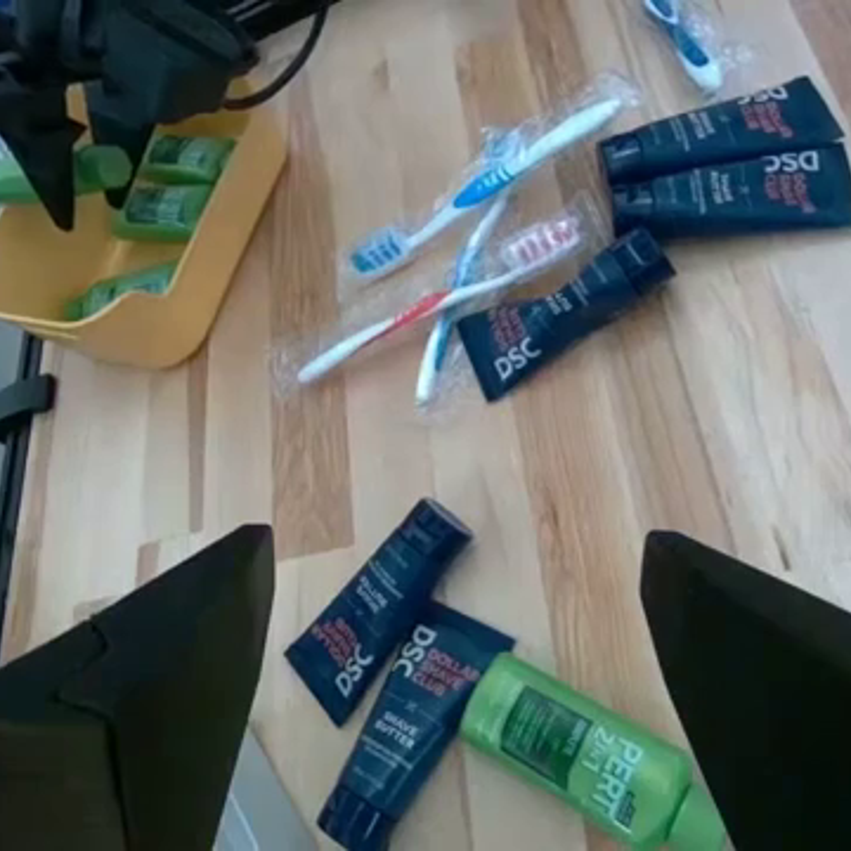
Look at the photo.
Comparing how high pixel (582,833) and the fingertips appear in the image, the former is lower.
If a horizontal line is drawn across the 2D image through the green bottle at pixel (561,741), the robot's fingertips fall above it.
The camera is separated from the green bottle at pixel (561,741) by 27.5 centimeters.
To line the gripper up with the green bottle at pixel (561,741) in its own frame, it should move 5.2 centimeters right and 14.6 centimeters down.
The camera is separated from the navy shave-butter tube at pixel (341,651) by 34.0 centimeters.
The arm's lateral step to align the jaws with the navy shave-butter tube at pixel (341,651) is 3.1 centimeters left.
